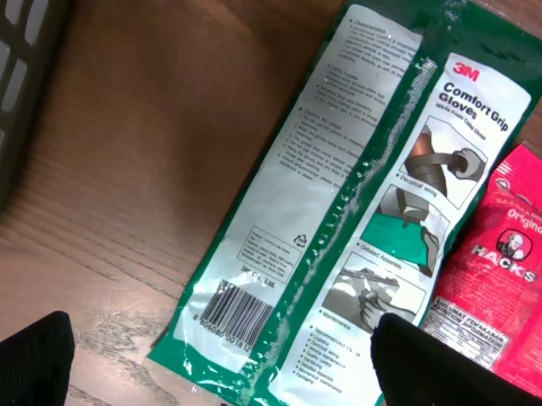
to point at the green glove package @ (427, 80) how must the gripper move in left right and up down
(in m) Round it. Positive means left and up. (-0.13, 0.04)
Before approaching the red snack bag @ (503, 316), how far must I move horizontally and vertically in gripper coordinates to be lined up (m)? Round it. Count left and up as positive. (-0.16, -0.08)
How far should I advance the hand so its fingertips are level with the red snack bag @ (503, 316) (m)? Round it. 0.09
